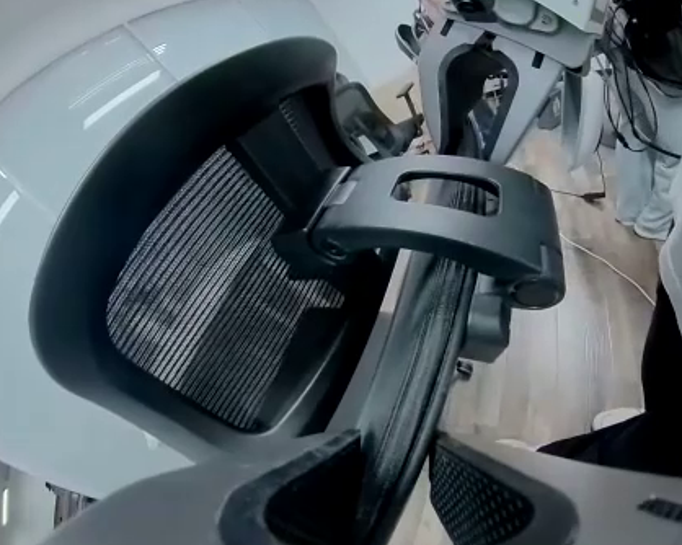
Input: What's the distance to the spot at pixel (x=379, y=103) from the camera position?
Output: 1.389 meters
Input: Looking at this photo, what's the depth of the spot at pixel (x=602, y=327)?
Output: 0.513 meters
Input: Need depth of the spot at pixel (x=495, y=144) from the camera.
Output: 0.158 meters
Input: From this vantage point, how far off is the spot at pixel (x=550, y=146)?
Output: 1.188 meters
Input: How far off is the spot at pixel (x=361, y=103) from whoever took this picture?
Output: 1.365 meters
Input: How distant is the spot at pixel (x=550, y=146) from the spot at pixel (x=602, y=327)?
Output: 1.313 meters
